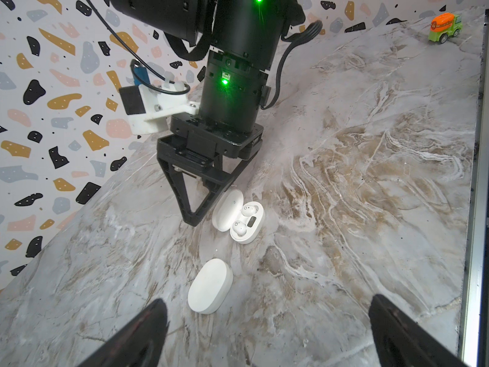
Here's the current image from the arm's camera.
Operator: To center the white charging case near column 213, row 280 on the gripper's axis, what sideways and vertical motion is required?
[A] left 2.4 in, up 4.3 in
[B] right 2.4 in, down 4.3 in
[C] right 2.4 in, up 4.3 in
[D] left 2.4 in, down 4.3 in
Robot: [D] left 2.4 in, down 4.3 in
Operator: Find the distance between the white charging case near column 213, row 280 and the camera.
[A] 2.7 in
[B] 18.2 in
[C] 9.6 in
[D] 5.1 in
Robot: [C] 9.6 in
